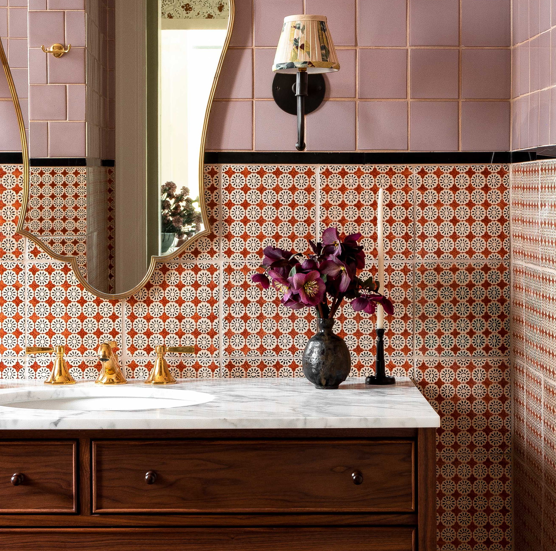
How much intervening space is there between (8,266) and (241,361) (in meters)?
0.62

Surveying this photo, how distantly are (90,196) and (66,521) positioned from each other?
87cm

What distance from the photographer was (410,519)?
215cm

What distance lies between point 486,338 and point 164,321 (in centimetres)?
80

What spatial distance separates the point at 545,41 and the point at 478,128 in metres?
0.44

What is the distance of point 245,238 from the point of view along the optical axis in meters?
2.71

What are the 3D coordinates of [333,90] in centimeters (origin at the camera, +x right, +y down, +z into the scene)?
(14, -45, 268)

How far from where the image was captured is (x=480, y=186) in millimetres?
2691

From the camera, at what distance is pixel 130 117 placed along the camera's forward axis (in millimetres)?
2706

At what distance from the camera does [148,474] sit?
2.17 meters

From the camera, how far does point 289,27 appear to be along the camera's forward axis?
2569 millimetres

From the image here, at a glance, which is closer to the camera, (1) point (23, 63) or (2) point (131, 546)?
(2) point (131, 546)

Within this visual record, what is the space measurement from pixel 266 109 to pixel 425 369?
0.75m

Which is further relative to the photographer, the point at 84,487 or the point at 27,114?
the point at 27,114

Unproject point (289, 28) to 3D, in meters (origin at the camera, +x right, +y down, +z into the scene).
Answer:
(0.03, -0.58, 2.57)

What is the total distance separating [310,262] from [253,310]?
28 centimetres

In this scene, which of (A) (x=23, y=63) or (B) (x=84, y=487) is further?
(A) (x=23, y=63)

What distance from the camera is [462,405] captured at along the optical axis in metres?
2.68

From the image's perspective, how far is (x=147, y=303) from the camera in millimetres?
2716

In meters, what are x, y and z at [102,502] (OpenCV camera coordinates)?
(-0.35, 0.46, 2.18)

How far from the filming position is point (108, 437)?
7.15 ft
